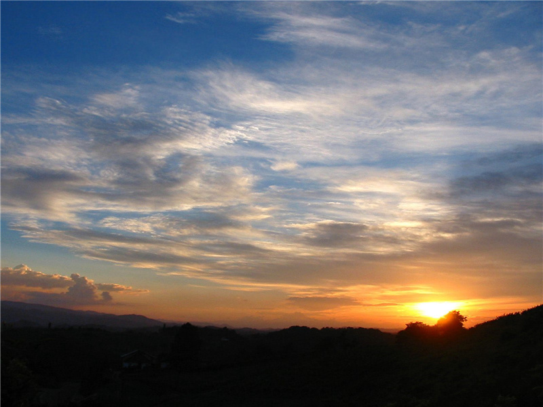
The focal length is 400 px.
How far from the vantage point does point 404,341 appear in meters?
47.3

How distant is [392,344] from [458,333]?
11.0 metres

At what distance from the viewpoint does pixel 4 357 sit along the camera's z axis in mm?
10594

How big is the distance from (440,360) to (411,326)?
16371 millimetres

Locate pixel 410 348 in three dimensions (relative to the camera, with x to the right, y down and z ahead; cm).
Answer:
(1506, 1573, 4309)

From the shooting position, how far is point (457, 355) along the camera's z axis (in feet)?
106

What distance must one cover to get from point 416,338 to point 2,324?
44523 millimetres

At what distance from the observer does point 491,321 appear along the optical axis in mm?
39469

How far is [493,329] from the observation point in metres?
35.9

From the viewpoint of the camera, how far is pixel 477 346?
32.1 meters

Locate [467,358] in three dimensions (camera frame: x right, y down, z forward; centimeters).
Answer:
(1487, 1174, 3005)

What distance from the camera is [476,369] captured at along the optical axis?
1064 inches

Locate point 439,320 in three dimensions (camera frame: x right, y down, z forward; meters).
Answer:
(18.63, 12.98, 44.03)

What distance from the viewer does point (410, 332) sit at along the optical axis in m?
48.1

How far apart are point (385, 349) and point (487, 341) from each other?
603 inches

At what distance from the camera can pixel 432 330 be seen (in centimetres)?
4528
